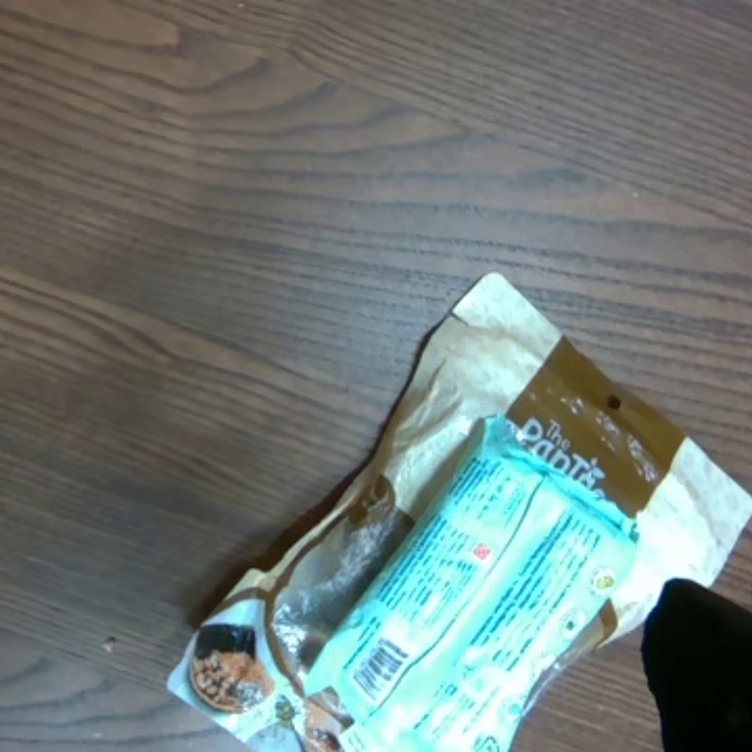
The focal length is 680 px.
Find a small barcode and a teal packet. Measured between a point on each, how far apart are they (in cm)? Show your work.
Small barcode: pixel (381, 667), depth ≈ 25.6 cm
Teal packet: pixel (502, 575), depth ≈ 25.2 cm
Gap in the image plane ≈ 5.7 cm
Depth gap = 25.6 - 25.2 = 0.4 cm
Straight-line distance = √(gap in the image plane² + depth gap²) = √(5.7² + 0.4²) = 5.7 cm
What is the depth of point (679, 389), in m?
0.303
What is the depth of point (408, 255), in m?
0.298
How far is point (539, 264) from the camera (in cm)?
29.9
